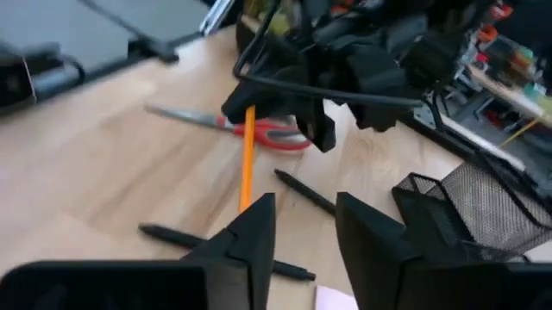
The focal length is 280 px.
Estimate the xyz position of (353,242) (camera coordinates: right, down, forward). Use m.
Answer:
(0.023, 0.026, 0.085)

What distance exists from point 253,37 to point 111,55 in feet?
0.61

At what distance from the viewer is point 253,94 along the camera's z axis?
0.23m

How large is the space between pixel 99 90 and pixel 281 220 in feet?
0.74

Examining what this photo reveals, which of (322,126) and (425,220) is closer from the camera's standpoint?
(322,126)

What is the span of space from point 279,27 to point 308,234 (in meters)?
0.30

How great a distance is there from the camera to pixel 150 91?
12.21 inches

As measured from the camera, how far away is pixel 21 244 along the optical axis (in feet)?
0.56

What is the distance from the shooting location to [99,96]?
0.28 metres

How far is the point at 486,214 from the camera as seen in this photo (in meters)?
0.30

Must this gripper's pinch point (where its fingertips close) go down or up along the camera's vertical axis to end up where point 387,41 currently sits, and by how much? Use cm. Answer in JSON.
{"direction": "up", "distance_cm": 12.0}

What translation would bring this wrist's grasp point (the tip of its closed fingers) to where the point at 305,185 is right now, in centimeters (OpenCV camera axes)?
(2.2, 1.4, 20.2)

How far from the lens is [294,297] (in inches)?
8.55

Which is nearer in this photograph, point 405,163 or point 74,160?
point 74,160

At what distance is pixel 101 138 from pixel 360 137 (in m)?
0.34

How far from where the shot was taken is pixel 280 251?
240 millimetres

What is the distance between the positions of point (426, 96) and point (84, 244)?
55.7cm

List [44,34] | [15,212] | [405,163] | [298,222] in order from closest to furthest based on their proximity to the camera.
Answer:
[15,212], [298,222], [44,34], [405,163]

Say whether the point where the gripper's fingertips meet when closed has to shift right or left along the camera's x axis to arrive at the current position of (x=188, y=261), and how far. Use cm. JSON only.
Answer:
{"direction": "left", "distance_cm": 2.2}

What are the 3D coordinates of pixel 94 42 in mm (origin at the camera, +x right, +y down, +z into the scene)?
(-214, -135, 324)

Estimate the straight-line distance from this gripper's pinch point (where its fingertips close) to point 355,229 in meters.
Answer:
0.03

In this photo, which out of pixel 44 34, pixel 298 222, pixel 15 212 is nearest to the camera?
pixel 15 212

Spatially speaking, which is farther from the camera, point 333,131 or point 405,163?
point 405,163

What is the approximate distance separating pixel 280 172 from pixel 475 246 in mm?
212

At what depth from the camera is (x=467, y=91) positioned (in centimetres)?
355.0

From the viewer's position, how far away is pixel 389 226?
0.245ft

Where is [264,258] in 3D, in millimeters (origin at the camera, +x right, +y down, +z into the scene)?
(-3, 27, 75)
